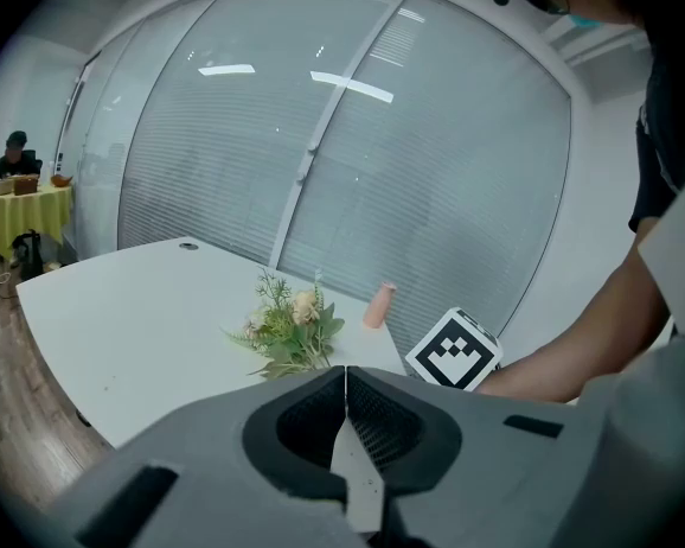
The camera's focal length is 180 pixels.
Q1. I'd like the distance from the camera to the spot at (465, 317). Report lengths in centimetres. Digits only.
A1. 15

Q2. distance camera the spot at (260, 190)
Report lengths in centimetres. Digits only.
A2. 57

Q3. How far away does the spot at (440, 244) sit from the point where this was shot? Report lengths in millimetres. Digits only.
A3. 604

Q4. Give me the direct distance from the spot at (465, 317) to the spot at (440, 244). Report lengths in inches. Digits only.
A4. 21

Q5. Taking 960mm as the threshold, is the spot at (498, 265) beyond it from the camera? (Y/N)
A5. N

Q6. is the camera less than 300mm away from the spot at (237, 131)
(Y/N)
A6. N

